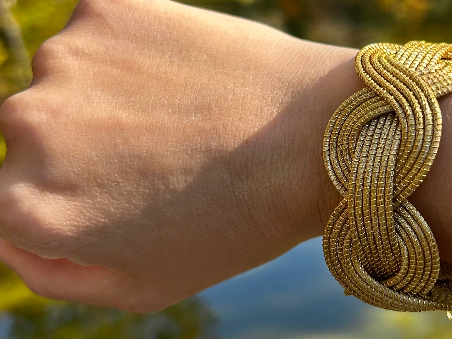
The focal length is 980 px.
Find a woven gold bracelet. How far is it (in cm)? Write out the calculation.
Pixel: (389, 174)
Endpoints: (382, 307), (406, 44)
Size in the image = sqrt((406 - 382)**2 + (307 - 44)**2) = 264 px
True size ~ 6.3 cm
Depth = focal length * true size / size in the image = 980 * 6.3 / 264 = 23.4 cm
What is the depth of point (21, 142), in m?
0.273
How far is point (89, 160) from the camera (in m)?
0.267
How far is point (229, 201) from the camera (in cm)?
26.4
